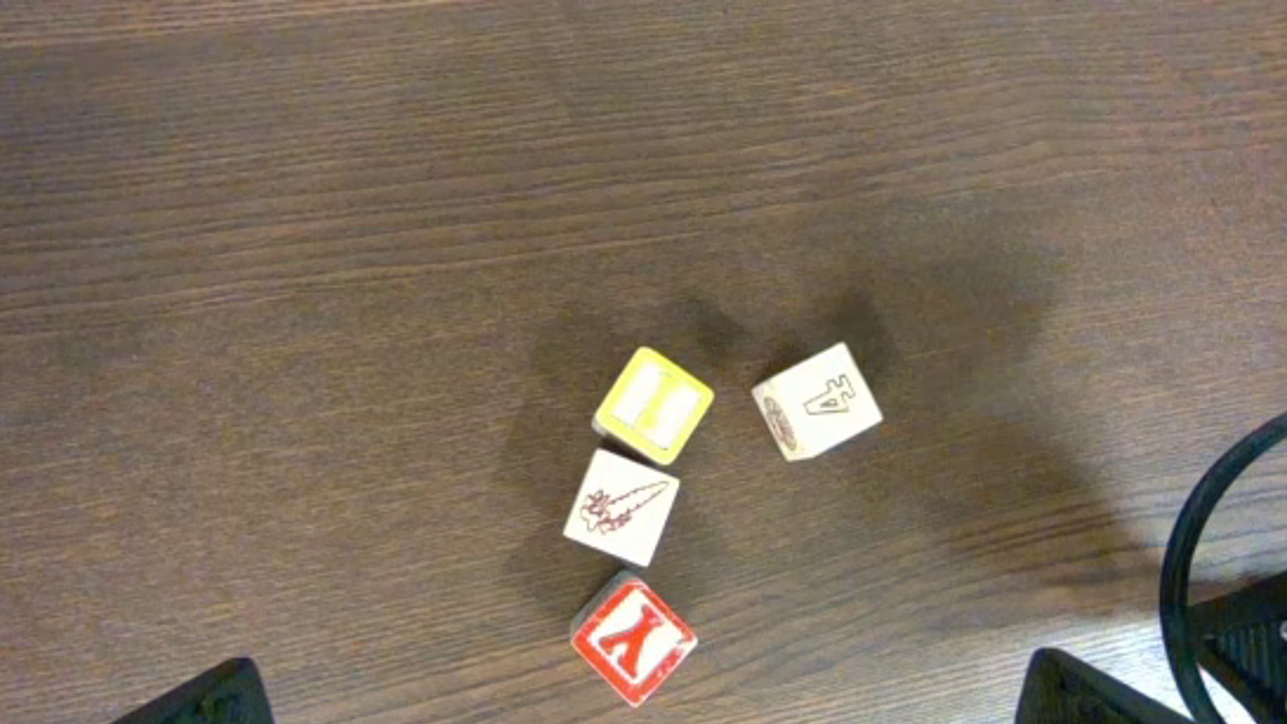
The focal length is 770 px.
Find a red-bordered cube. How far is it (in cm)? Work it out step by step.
Location: (635, 640)
Edge pixels: (593, 599), (668, 674)
Size in the image = √((668 − 593)² + (674 − 599)²) = 106 px
Real size ≈ 3.4 cm
Distance = focal length × real size ÷ size in the image = 770 × 3.4 ÷ 106 = 24.7 cm
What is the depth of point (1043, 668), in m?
0.092
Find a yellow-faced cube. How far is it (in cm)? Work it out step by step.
Location: (656, 402)
Edge pixels: (616, 384), (692, 432)
Size in the image = √((692 − 616)² + (432 − 384)²) = 90 px
Real size ≈ 2.9 cm
Distance = focal length × real size ÷ size in the image = 770 × 2.9 ÷ 90 = 24.8 cm
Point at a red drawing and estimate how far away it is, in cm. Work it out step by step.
Location: (604, 520)
Edge pixels: (586, 520), (664, 481)
Size in the image = √((664 − 586)² + (520 − 481)²) = 87 px
Real size ≈ 2.8 cm
Distance = focal length × real size ÷ size in the image = 770 × 2.8 ÷ 87 = 24.8 cm
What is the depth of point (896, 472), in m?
0.292
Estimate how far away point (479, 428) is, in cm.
27.7
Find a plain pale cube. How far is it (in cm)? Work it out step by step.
Location: (819, 404)
Edge pixels: (796, 364), (837, 444)
Size in the image = √((837 − 796)² + (444 − 364)²) = 90 px
Real size ≈ 3.0 cm
Distance = focal length × real size ÷ size in the image = 770 × 3.0 ÷ 90 = 25.7 cm
